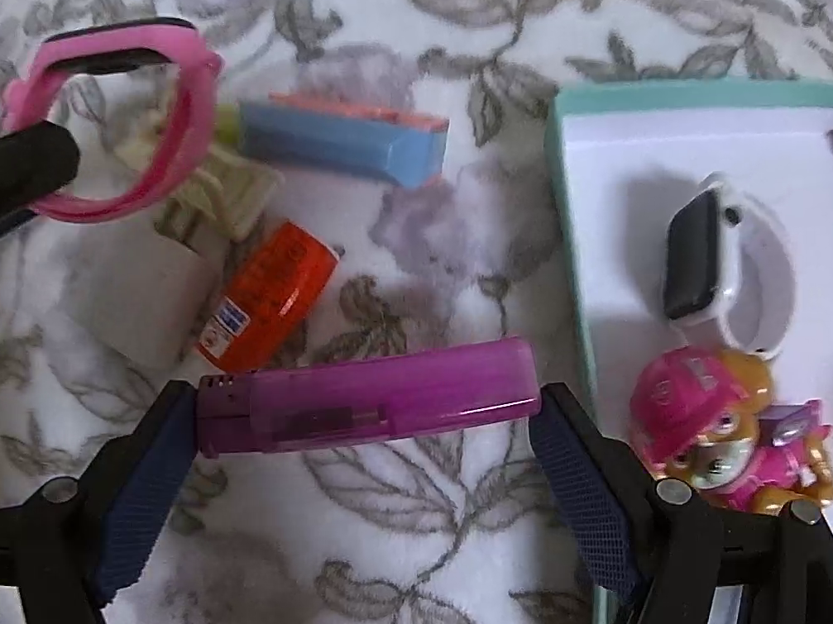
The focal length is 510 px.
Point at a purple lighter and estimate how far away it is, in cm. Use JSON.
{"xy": [367, 393], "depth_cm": 11.0}
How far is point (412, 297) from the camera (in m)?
0.166
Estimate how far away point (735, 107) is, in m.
0.147
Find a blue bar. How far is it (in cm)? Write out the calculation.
Location: (342, 142)
Opposite edges: (325, 172), (337, 102)
Size in the image = √((337 − 325)² + (172 − 102)²) = 71 px
Real size ≈ 2.3 cm
Distance = focal length × real size / size in the image = 510 × 2.3 / 71 = 16.5 cm
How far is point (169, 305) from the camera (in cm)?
15.9
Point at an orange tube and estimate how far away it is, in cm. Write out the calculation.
Location: (270, 295)
Opposite edges: (231, 275), (296, 326)
Size in the image = √((296 − 231)² + (326 − 275)²) = 83 px
Real size ≈ 2.7 cm
Distance = focal length × real size / size in the image = 510 × 2.7 / 83 = 16.6 cm
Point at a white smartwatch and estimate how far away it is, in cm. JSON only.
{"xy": [725, 263], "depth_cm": 11.4}
